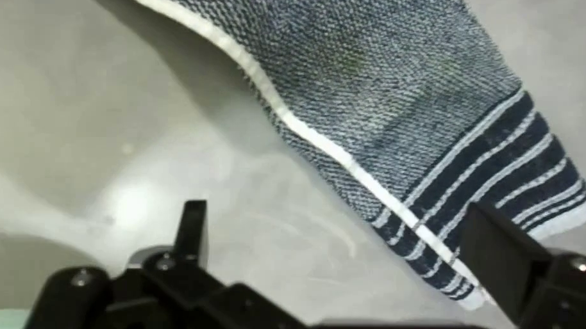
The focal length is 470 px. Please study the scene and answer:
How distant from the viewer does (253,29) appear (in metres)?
0.248

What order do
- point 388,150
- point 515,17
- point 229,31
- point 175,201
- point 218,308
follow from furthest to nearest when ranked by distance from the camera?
point 515,17, point 388,150, point 175,201, point 229,31, point 218,308

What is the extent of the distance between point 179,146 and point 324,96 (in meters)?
0.091

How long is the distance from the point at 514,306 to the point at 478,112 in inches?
8.45

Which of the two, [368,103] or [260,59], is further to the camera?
[368,103]

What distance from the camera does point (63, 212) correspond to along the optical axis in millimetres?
258

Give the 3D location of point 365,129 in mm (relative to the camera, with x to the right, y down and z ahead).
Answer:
(44, -22, 295)

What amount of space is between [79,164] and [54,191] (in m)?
0.021

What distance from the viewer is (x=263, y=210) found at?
0.998 ft

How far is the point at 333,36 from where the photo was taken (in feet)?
0.914

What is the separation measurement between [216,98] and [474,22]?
0.181 m

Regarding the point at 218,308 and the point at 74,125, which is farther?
the point at 74,125

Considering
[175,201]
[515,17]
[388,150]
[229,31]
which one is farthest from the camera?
[515,17]

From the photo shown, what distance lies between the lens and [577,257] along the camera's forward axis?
12.4cm

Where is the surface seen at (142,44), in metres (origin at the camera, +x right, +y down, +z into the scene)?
(-0.084, -0.067, 0.255)

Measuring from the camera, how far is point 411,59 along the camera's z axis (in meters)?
0.304

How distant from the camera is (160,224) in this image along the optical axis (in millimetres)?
280

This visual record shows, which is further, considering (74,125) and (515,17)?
(515,17)

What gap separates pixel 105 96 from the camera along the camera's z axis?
25.4 cm

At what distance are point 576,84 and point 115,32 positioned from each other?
343mm

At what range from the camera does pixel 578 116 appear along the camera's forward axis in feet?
1.292

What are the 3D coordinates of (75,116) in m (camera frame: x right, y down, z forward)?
(-0.120, -0.026, 0.250)

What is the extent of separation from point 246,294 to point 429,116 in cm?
24.7
